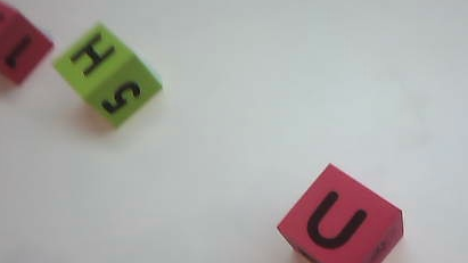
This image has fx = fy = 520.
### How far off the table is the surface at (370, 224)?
About 5.0 centimetres.

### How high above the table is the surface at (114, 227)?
About 0.0 centimetres.

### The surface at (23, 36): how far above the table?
About 3.0 centimetres.

